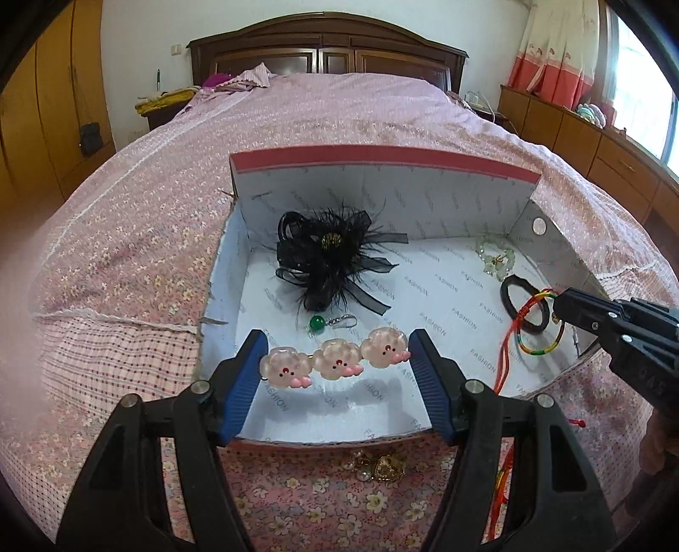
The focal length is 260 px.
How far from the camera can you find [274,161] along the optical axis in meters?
0.163

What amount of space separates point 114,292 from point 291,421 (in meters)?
0.192

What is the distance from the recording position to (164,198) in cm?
27.5

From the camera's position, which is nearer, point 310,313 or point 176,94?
point 310,313

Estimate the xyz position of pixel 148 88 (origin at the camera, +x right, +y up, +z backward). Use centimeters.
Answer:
(-143.8, 139.9, -123.4)

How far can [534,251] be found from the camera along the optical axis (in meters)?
0.209

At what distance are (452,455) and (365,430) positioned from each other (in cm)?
5.2

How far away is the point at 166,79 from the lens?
123.7 centimetres

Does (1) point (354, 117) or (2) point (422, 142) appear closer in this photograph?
(2) point (422, 142)

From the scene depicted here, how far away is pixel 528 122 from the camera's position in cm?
139.7

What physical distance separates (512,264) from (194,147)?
0.565 metres

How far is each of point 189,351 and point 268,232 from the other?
0.364 feet

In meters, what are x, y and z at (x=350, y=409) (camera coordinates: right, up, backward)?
(0.008, -0.075, -0.126)

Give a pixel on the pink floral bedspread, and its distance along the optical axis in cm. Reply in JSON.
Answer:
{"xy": [382, 123], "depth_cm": 50.6}

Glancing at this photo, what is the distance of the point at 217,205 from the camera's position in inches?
10.11

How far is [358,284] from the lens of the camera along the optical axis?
0.190m

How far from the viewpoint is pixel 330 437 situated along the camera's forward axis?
0.377ft

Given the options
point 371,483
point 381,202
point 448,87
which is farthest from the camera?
point 448,87
